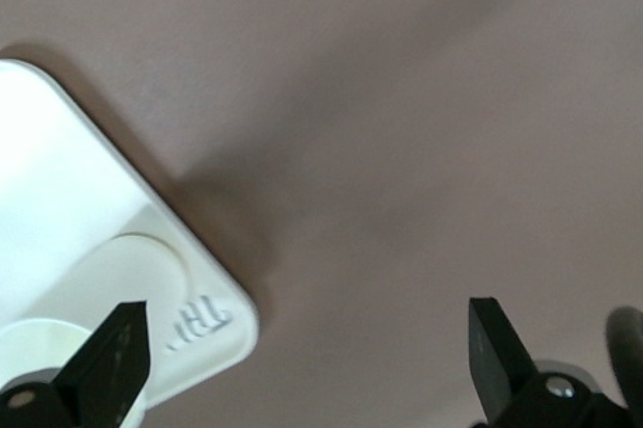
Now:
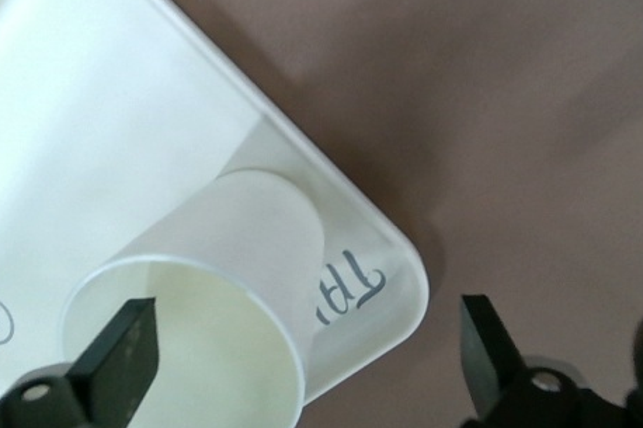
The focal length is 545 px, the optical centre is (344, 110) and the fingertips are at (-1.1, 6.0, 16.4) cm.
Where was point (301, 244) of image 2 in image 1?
[168, 290]
